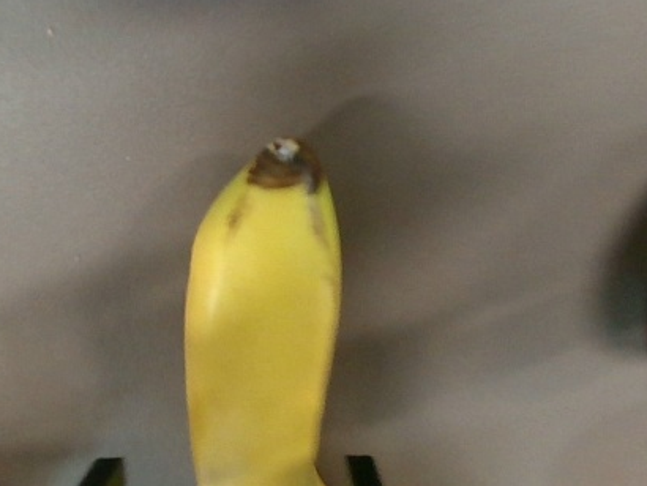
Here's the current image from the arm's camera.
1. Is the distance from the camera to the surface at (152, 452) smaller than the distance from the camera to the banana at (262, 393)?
no
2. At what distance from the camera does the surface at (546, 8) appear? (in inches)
Looks like 5.4 inches.
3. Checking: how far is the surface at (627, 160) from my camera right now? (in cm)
15.7 centimetres from the camera.
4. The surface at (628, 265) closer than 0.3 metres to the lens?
yes
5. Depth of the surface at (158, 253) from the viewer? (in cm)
I'd say 15.5 centimetres.
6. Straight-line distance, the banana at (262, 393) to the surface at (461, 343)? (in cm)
roughly 6.9 centimetres
